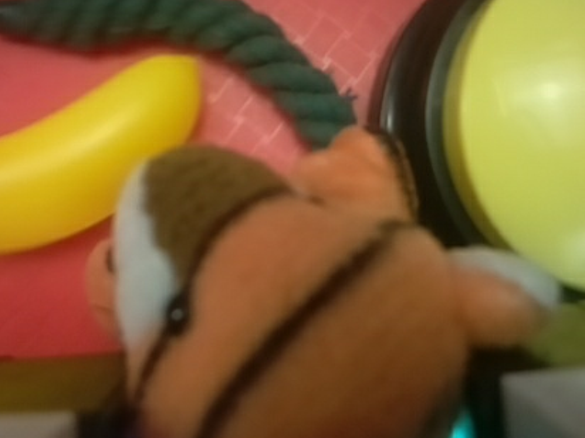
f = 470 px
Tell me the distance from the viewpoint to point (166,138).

~9.6 centimeters

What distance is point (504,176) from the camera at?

~8.6 centimeters

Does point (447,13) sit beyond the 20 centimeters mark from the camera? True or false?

False

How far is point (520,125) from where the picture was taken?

~8.4 centimeters

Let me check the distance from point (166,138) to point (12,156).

~3.0 centimeters

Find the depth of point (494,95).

~8.4 centimeters

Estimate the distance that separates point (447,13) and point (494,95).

~2.4 centimeters

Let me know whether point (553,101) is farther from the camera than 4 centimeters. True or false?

True

